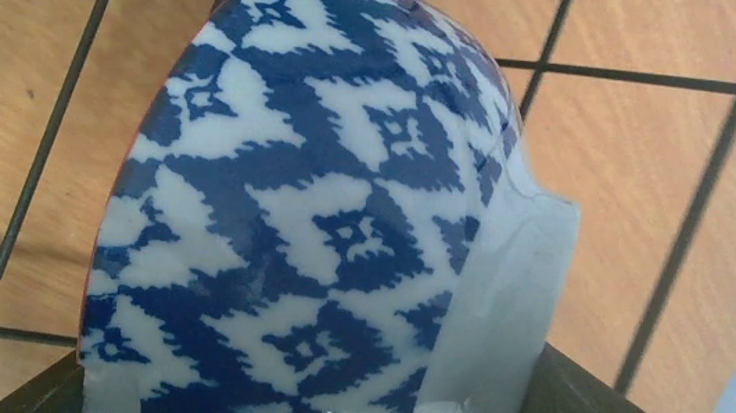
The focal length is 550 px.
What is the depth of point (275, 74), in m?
0.073
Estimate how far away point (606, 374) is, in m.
0.359
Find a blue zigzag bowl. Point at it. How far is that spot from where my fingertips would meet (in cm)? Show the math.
Where the fingertips would meet: pixel (310, 369), depth ≈ 9.5 cm
Blue zigzag bowl: pixel (297, 221), depth ≈ 6.8 cm
Ahead = object depth - fingertip depth = 6.8 - 9.5 = -2.7 cm
Right of the fingertips ≈ -0.2 cm
Down from the fingertips ≈ -2.8 cm
Total distance = √(ahead² + right² + down²) = √((-2.7)² + (-0.2)² + (-2.8)²) = 3.9 cm
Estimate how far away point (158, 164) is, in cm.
7.0
